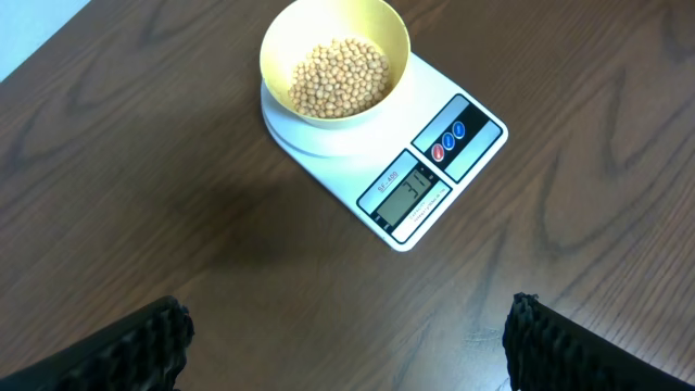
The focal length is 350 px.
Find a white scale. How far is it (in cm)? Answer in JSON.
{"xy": [396, 164], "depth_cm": 31.3}
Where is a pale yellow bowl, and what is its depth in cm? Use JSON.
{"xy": [317, 21], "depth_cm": 30.9}
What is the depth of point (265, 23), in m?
0.39
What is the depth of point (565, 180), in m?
0.32
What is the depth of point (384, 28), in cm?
29.8
